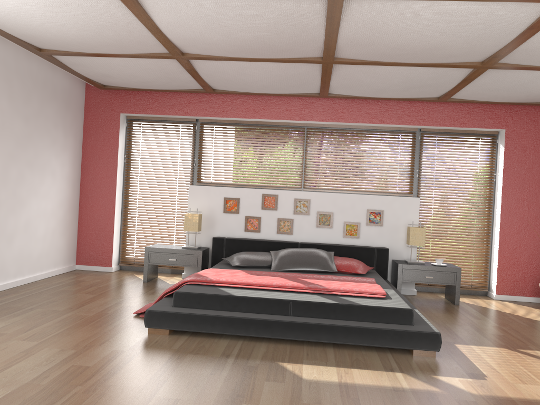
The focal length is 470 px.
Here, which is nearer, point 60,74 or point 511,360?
point 511,360

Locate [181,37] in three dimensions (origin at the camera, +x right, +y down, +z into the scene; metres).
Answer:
(-0.72, -1.35, 3.83)

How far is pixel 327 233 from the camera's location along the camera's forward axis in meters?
5.85

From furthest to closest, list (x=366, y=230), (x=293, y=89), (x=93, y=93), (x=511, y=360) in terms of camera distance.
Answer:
(x=93, y=93) → (x=366, y=230) → (x=293, y=89) → (x=511, y=360)

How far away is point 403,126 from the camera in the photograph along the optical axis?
19.6ft

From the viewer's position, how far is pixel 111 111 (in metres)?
6.19

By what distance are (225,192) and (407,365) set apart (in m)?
3.40

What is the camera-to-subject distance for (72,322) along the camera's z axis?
3.74 metres

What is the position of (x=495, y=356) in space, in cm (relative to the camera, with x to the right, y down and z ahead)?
(167, 114, 347)

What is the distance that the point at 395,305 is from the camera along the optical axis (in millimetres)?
3601

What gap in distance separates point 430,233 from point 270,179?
7.14ft

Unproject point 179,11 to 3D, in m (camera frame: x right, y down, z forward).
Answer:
(-0.64, -1.35, 3.29)

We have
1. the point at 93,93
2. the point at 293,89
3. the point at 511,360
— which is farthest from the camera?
the point at 93,93

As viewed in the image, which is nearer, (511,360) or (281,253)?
(511,360)

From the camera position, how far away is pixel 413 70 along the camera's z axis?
4385mm

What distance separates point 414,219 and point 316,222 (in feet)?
3.92

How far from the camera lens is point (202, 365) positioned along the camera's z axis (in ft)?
9.66

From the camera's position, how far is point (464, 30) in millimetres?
3283

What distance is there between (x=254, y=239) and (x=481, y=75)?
3.07 m

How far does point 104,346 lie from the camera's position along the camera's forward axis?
3.21 m

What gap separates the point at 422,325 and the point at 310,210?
257cm

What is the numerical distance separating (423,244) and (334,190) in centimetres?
134

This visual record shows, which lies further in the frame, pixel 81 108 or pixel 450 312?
pixel 81 108
